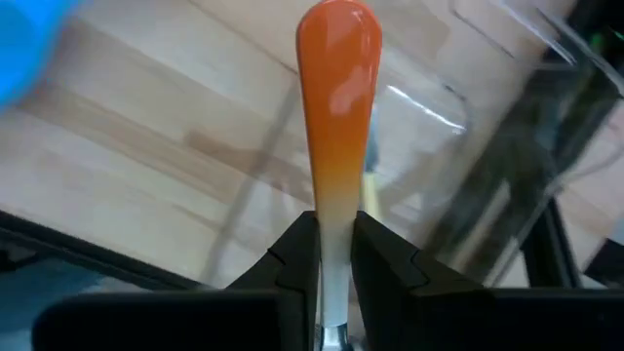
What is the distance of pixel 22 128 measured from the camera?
210 millimetres

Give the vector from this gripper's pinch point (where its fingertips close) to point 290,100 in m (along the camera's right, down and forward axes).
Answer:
(-0.026, -0.073, 0.127)

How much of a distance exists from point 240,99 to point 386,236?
17.7 cm

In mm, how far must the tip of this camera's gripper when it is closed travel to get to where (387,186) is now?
170

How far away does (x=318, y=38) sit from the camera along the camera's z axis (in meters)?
0.063

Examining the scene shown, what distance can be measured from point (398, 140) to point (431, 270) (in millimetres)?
206

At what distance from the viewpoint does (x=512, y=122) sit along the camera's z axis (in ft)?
0.862

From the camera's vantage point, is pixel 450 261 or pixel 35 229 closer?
pixel 35 229

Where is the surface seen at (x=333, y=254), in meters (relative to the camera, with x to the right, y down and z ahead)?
(0.007, 0.025, 0.096)

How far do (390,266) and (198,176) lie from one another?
0.654 feet

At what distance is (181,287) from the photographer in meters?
0.254

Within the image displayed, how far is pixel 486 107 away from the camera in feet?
0.873

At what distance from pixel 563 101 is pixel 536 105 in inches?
0.85

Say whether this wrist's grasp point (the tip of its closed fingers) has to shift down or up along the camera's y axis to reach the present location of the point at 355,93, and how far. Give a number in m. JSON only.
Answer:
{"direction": "up", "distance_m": 0.036}

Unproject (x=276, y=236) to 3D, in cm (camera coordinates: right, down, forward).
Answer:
(-2.8, 5.2, 26.2)

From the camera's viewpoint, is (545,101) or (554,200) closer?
(554,200)

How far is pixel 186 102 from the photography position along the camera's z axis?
0.736ft

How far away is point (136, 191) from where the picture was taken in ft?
0.764

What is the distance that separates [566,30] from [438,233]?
0.653ft

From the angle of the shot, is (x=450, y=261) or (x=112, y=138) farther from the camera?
(x=450, y=261)

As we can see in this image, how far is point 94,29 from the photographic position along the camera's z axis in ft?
0.668

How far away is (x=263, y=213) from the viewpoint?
0.835 feet

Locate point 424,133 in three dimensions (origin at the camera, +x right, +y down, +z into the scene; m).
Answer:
(0.095, -0.034, 0.263)

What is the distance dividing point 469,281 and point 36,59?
0.853ft

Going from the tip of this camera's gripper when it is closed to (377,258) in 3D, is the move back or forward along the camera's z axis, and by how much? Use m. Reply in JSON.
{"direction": "back", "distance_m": 0.035}
